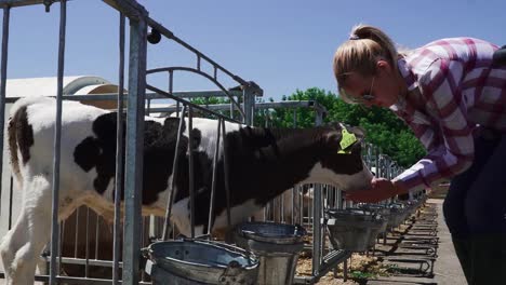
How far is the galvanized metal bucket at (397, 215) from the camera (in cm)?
875.8
